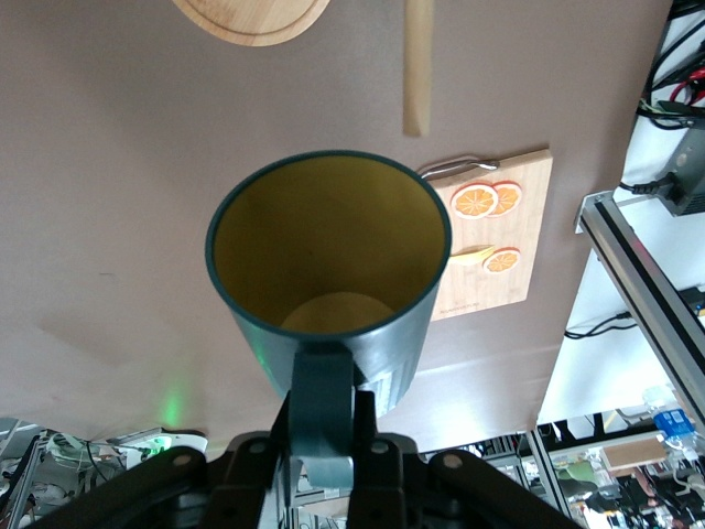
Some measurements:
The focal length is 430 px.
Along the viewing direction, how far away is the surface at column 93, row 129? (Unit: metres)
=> Close to 0.405 m.
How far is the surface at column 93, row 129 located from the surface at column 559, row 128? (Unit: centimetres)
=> It's about 48.7 cm.
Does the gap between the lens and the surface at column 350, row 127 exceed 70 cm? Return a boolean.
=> false
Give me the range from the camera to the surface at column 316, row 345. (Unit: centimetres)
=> Close to 12.0 cm.
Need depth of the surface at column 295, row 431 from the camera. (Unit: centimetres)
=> Maybe 11.7 cm.
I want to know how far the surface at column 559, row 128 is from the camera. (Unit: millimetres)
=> It's about 479 mm away.
